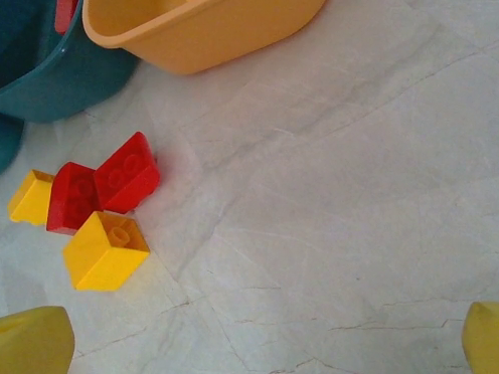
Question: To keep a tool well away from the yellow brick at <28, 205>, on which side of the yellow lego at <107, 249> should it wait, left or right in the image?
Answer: right

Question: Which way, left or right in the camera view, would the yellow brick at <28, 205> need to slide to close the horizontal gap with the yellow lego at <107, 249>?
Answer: right

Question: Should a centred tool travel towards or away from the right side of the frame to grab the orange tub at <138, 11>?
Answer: away from

